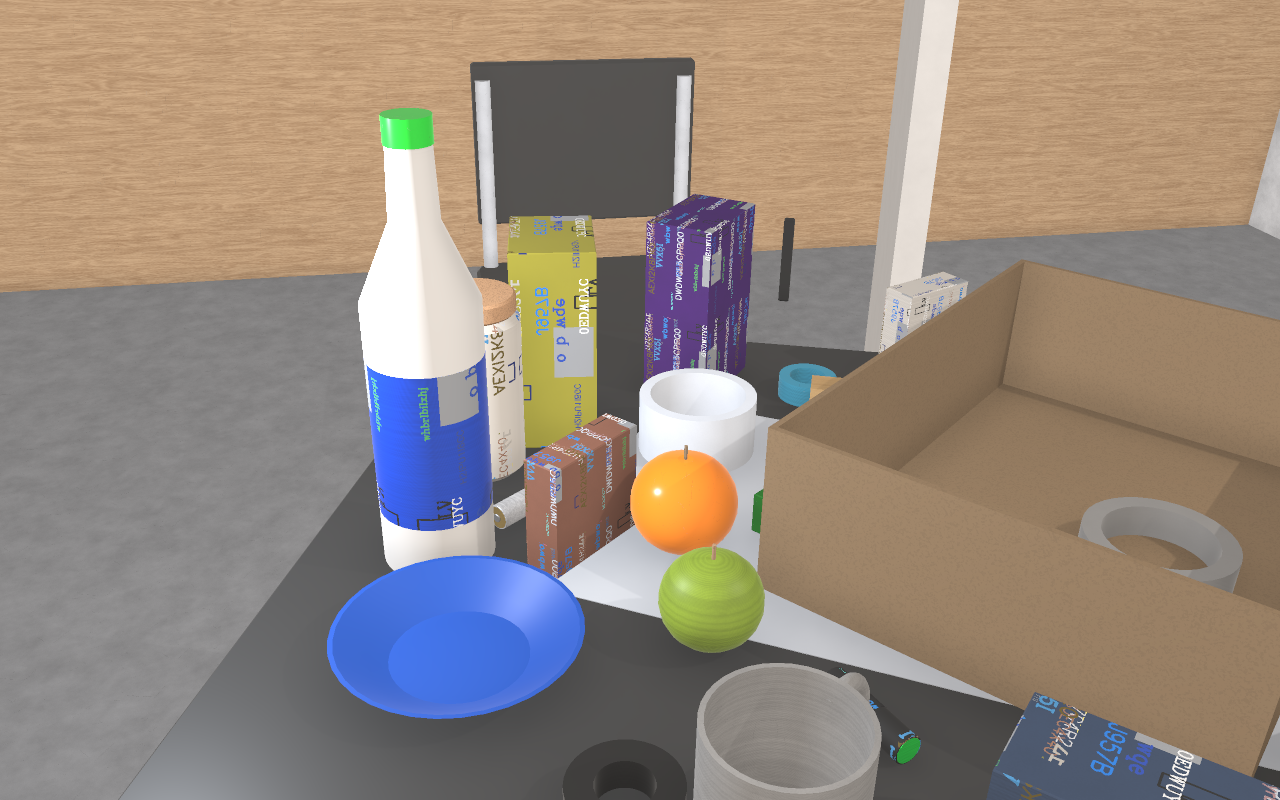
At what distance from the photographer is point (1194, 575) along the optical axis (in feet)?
2.37

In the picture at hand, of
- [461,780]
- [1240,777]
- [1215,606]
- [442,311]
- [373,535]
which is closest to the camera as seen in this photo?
[1240,777]

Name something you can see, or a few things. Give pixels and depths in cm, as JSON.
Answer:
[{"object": "box", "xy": [579, 493], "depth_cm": 74.3}]

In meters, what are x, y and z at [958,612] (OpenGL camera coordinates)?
(0.185, -0.123, -0.653)

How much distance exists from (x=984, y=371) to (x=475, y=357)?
0.48m

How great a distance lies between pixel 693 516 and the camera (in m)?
0.74

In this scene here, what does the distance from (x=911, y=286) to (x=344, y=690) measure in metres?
0.61

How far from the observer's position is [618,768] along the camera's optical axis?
1.920ft

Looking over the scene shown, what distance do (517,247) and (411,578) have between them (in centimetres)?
26.7

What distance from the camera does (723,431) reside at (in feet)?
2.83

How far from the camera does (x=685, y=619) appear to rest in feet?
2.17

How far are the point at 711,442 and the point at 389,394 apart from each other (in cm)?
27.2

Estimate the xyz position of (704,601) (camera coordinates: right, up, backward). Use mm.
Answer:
(38, -117, -656)

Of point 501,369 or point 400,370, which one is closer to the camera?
point 400,370

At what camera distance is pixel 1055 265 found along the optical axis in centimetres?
361.2

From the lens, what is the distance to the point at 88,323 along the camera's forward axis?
10.131 ft

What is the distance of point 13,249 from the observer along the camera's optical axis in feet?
10.60

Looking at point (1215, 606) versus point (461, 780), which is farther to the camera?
point (461, 780)
